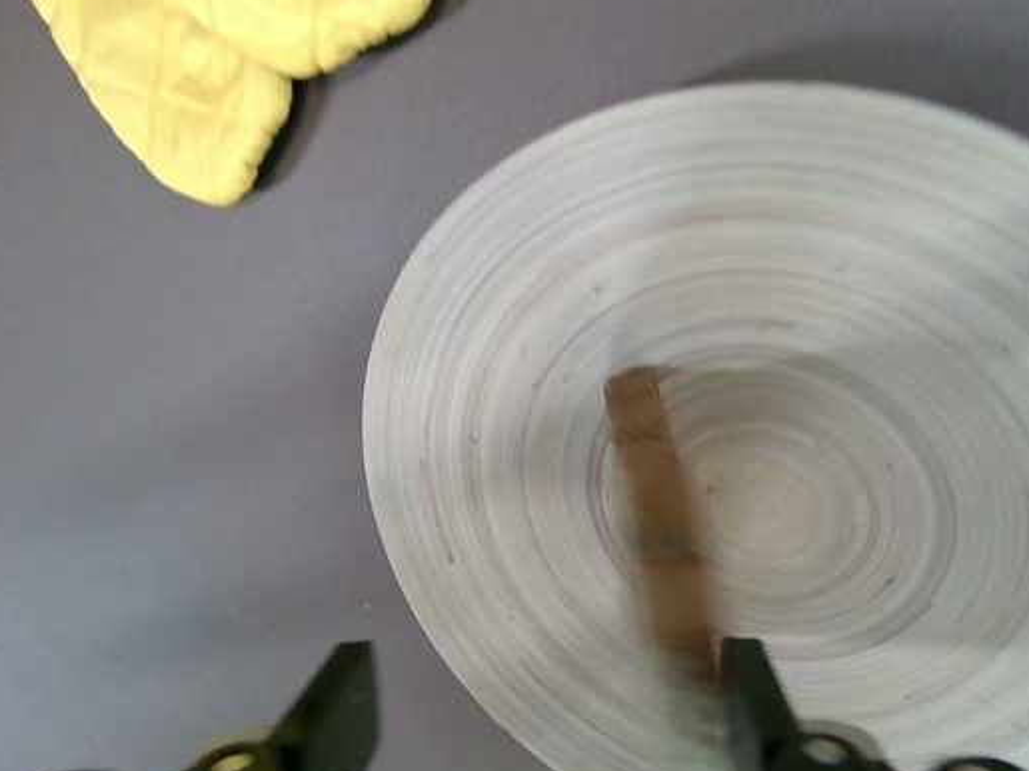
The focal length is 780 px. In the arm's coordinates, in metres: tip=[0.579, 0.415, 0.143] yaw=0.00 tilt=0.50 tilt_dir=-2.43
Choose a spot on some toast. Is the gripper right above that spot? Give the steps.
Toast: pixel (656, 494)
Spot straight below the gripper: (636, 526)
Error right in the image ≈ 0.002 m
Error up in the image ≈ 0.006 m
Image right, in the arm's axes = (cos(yaw), sin(yaw)) = (cos(0.00), sin(0.00)) = (1.000, 0.000)
Image up, in the arm's axes = (-sin(yaw), cos(yaw)) = (0.000, 1.000)
Move = error right × image right + error up × image up = 0.002 × (1.000, 0.000) + 0.006 × (0.000, 1.000) = (0.002, 0.006) m
New position = tip + move = (0.579, 0.415) + (0.002, 0.006) = (0.581, 0.421) m
Length of the move = √(0.002² + 0.006²) = 0.006 m
Lined up (within 0.02 m)? 0.006 < 0.02, so yes
